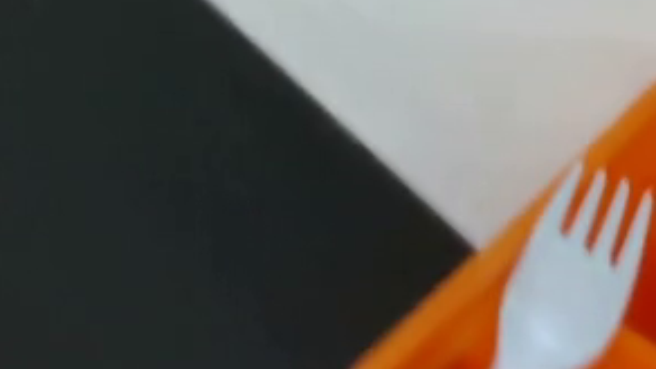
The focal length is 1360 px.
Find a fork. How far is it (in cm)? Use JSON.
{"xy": [569, 291], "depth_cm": 29.3}
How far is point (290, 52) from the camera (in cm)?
46.0
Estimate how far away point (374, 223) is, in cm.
43.4
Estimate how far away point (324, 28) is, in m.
0.443
